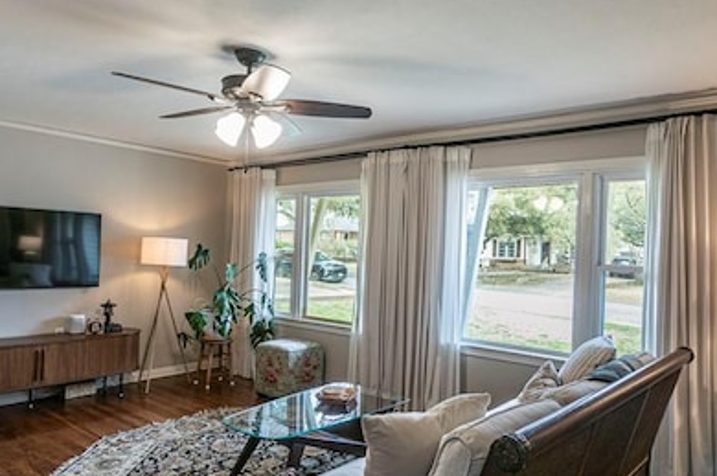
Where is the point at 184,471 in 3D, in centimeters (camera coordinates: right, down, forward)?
(-112, 152, 353)

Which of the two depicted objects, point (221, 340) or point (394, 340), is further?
point (221, 340)

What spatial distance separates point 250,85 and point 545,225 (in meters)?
2.44

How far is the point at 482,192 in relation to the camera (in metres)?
4.40

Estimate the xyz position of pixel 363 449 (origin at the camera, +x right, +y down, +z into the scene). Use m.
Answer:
(0.03, 1.17, 2.94)

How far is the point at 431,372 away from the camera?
4.39 m

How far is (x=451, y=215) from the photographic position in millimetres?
4395

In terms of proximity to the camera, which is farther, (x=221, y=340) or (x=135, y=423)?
(x=221, y=340)

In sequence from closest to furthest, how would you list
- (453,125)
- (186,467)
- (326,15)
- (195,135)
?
(326,15), (186,467), (453,125), (195,135)

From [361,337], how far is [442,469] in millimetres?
3411

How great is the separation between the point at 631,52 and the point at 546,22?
0.61m

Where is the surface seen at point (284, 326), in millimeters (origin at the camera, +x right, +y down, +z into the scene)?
(-814, 988, 6034)

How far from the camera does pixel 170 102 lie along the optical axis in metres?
4.18

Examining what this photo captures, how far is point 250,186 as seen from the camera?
632 cm

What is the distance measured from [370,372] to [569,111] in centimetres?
278

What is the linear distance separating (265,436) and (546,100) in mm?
2781

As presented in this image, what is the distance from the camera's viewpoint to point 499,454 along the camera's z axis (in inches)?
56.1

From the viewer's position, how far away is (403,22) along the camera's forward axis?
8.14 ft

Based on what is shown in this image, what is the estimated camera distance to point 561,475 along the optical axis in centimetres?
185

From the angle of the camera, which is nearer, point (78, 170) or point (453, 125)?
point (453, 125)

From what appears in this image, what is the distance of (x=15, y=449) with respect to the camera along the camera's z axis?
3.93 metres

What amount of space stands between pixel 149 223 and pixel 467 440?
5201mm

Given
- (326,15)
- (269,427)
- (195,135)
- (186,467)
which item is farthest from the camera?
(195,135)
